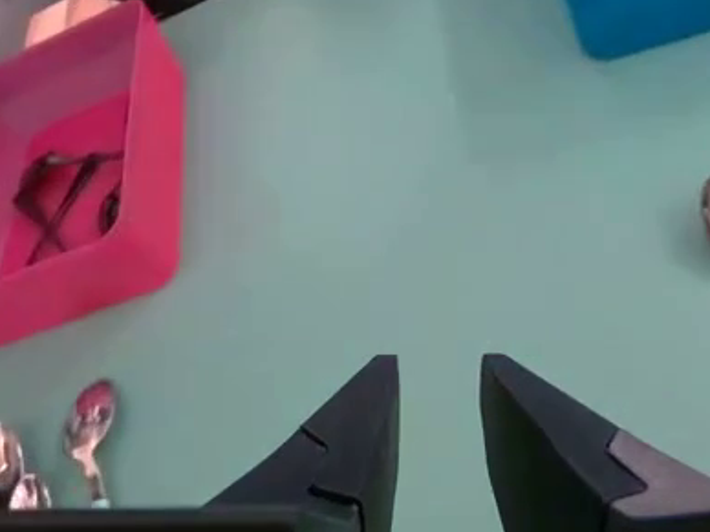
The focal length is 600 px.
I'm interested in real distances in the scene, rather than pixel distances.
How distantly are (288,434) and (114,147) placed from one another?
0.321 m

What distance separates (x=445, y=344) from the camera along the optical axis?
31.6 centimetres

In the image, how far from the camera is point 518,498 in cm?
8.2

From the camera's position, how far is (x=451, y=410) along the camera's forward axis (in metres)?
0.296

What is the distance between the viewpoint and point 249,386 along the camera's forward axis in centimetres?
35.1

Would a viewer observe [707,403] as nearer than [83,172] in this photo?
Yes

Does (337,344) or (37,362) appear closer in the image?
(337,344)

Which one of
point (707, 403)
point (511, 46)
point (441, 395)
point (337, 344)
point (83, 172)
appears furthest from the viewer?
point (83, 172)

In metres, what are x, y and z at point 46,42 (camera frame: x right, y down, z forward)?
(-0.248, -0.180, 0.504)

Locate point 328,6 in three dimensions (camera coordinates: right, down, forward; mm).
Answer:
(-22, -221, 519)

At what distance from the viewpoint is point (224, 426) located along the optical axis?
343 millimetres

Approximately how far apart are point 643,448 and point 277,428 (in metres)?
0.280

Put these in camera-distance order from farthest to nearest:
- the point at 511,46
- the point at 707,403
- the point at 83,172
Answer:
the point at 83,172, the point at 511,46, the point at 707,403

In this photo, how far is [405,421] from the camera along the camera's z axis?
303mm

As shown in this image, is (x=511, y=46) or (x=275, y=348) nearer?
(x=275, y=348)

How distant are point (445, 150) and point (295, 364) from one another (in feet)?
0.541

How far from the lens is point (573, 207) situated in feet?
1.076

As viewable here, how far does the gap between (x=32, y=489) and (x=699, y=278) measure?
0.389 metres

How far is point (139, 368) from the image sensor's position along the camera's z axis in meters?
0.390

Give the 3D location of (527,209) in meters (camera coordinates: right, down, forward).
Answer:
(0.100, -0.033, 0.339)

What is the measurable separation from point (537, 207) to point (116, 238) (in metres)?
0.247

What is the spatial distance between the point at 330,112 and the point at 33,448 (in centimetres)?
30.1

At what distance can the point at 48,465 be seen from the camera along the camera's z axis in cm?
37.8
